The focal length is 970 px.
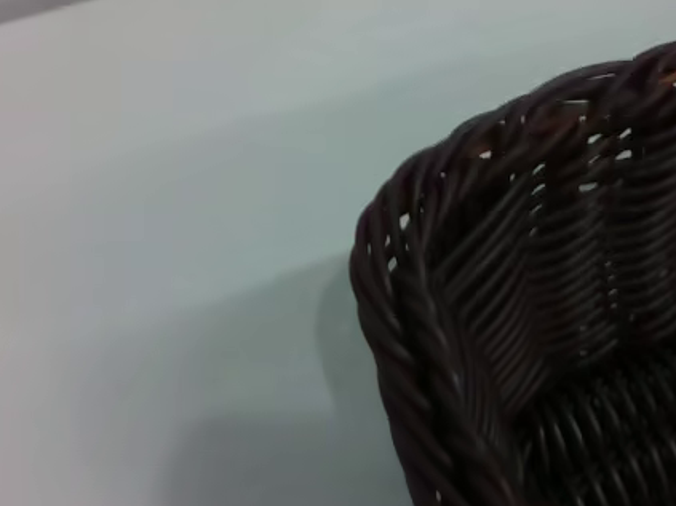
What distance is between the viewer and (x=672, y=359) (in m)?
0.395

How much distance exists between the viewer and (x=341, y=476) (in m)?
0.383

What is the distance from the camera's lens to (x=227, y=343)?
415 mm

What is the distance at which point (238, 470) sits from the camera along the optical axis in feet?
1.269

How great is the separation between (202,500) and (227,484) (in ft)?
0.038

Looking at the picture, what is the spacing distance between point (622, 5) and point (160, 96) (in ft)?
0.767

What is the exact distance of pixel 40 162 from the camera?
461 mm

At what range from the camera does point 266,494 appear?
381 mm

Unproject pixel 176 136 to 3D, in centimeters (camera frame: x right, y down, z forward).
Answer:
(-7.7, -5.6, 47.0)

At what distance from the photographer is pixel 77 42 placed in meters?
0.508

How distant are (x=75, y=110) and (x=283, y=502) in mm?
223

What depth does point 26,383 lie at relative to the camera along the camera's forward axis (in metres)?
0.411

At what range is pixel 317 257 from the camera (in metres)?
0.433

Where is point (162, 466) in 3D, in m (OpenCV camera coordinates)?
(-0.070, 0.086, 0.389)

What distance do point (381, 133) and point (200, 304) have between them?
0.388 feet

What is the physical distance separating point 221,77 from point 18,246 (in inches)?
5.06

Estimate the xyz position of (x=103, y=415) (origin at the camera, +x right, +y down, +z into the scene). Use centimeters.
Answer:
(-9.6, 6.7, 40.2)

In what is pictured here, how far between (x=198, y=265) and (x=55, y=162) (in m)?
0.088
